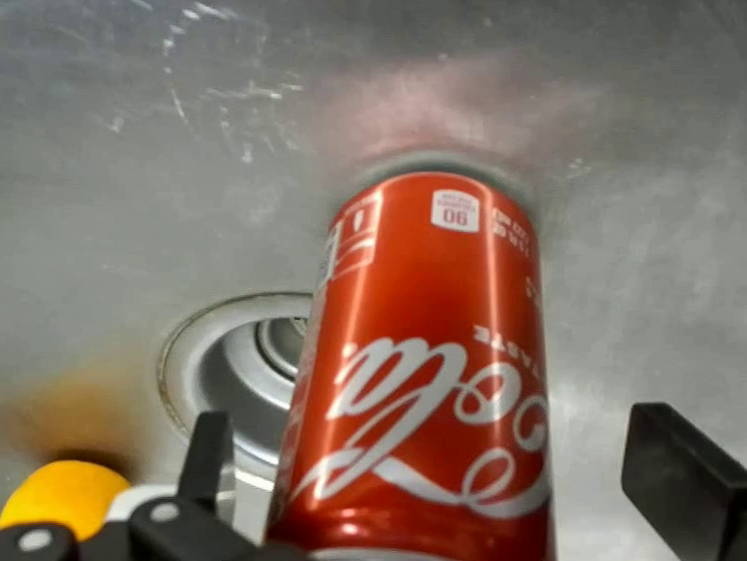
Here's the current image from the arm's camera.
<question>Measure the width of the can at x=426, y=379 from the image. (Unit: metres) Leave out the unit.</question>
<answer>0.052</answer>
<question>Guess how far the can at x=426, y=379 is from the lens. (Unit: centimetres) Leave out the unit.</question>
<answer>13.9</answer>
